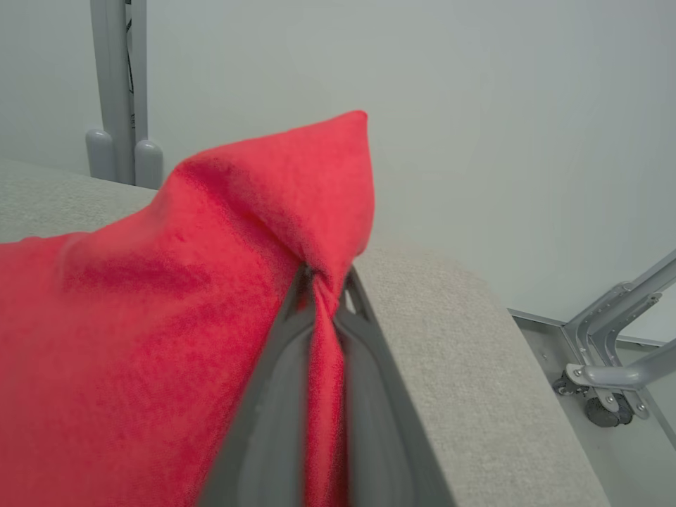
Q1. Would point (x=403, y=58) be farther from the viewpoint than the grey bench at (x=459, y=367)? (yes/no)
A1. Yes

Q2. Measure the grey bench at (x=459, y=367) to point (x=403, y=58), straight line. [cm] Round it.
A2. Approximately 39 cm

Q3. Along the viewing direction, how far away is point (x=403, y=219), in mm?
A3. Approximately 627 mm

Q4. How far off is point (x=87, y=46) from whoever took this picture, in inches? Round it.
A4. Approximately 16 in

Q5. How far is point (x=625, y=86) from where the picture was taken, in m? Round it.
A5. Approximately 0.47 m

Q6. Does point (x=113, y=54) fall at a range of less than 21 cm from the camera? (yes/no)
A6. No

